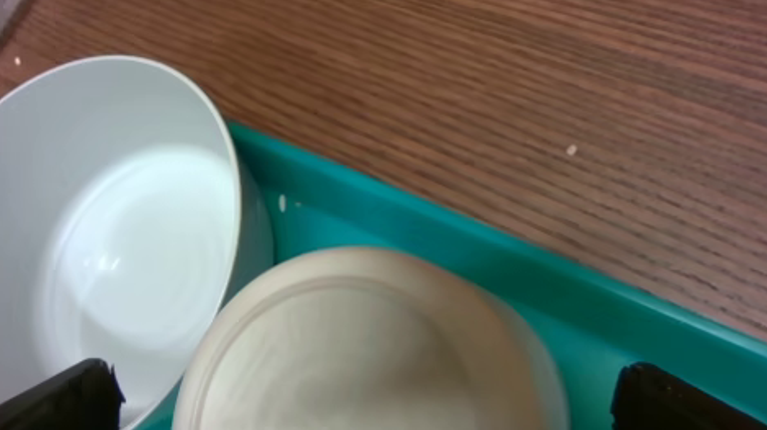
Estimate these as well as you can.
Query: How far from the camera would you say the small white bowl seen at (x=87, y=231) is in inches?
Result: About 7.8 inches.
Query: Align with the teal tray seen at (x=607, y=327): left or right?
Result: Right.
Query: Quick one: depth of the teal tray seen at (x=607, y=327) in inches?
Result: About 5.6 inches.
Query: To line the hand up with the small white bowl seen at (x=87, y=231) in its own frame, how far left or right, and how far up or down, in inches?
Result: Left by 4.1 inches and down by 0.9 inches.
